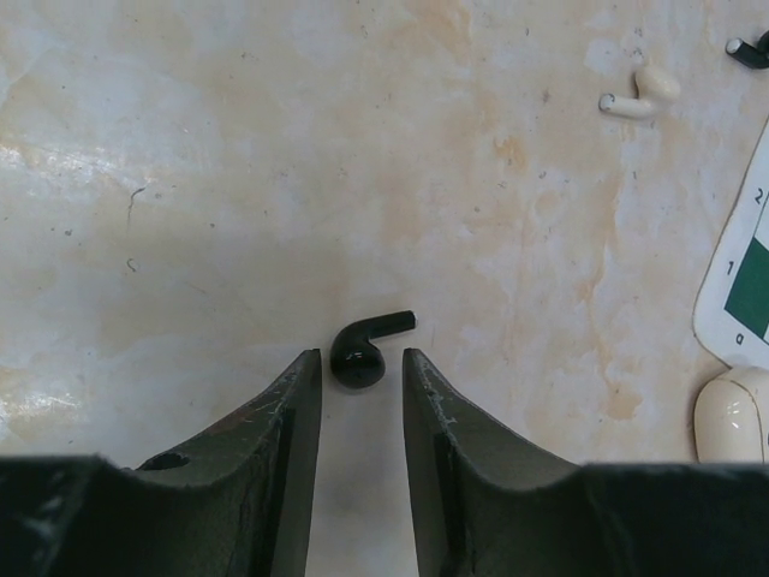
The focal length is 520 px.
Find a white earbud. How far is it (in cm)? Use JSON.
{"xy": [660, 89], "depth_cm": 18.9}
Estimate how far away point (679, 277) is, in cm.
21.9
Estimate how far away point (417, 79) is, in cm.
15.9
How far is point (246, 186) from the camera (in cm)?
14.0
